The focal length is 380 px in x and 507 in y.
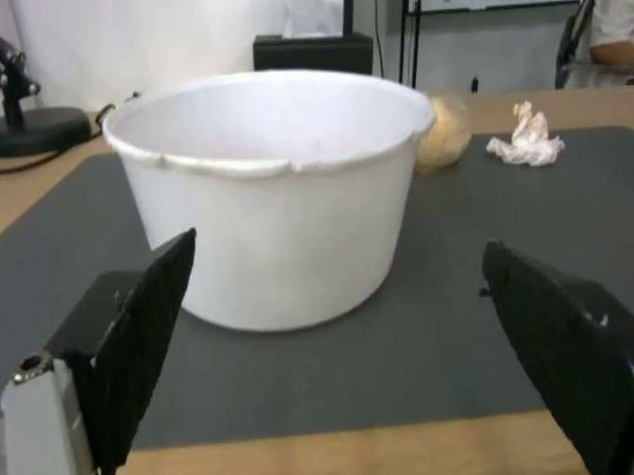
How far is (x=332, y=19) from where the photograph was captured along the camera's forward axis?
2.166 feet

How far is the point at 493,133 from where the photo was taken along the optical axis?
1.858 feet

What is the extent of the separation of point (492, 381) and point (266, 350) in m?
0.13

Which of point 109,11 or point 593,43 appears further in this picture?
point 593,43

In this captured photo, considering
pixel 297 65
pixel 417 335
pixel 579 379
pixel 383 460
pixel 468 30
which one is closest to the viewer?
pixel 579 379

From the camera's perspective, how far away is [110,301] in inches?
3.46

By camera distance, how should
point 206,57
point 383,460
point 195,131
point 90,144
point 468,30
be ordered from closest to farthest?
point 383,460 < point 195,131 < point 90,144 < point 206,57 < point 468,30

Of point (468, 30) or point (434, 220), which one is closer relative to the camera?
point (434, 220)

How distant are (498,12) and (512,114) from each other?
3.08m

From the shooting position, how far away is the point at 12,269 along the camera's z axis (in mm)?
295

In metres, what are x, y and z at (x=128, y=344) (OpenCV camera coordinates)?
(-0.044, 0.019, 0.087)

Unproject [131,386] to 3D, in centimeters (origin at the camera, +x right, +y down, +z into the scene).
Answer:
(-4.4, 2.7, 8.8)

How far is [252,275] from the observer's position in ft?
0.70

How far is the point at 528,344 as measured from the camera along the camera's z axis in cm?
10.3

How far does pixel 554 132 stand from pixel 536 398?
1.538 feet

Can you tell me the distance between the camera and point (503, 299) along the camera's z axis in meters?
0.11

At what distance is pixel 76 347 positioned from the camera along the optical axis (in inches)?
3.01

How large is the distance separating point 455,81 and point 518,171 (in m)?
3.19

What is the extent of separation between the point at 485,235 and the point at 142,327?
1.004 feet

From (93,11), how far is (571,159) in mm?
792

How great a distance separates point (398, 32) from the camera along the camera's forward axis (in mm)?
2948

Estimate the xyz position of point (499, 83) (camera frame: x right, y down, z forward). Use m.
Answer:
(1.607, -1.019, 3.406)

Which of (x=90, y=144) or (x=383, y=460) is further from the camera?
(x=90, y=144)
